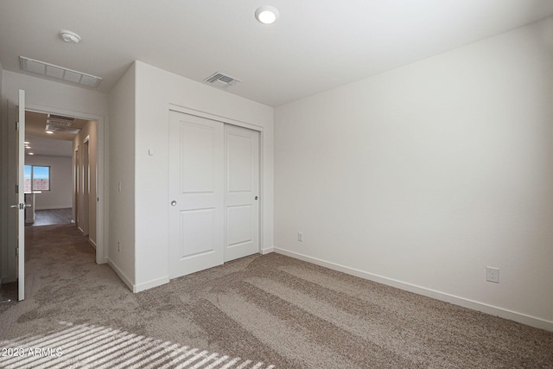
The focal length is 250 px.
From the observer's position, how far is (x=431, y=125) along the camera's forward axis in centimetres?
258

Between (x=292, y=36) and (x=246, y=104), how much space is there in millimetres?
1709

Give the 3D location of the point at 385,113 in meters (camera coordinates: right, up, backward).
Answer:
(1.29, 0.84, -2.91)

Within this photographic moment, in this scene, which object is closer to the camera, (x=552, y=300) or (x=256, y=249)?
(x=552, y=300)

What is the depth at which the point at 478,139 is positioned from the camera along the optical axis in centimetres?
231

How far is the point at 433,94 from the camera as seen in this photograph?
8.43ft

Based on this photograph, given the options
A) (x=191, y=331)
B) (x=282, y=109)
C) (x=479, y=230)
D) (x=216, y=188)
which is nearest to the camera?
(x=191, y=331)

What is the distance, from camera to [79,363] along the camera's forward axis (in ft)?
5.26

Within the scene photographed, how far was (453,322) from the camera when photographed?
2104mm

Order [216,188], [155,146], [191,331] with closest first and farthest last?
[191,331]
[155,146]
[216,188]

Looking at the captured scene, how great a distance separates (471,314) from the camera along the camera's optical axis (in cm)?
222

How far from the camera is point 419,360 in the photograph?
1657 mm

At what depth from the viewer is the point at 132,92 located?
2.75 m

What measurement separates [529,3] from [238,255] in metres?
4.05

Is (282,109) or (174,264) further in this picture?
(282,109)

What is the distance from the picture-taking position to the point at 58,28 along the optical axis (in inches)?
83.6

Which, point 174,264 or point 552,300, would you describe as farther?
point 174,264

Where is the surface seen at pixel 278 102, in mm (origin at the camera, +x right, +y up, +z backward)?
(35, 1333, -4008)

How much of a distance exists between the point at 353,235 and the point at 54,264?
4.28 metres

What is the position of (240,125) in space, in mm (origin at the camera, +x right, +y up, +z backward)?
(-552, 905, -3803)

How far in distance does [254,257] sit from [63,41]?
3.39m

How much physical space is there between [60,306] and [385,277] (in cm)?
338

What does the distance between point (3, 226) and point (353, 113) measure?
14.6 ft
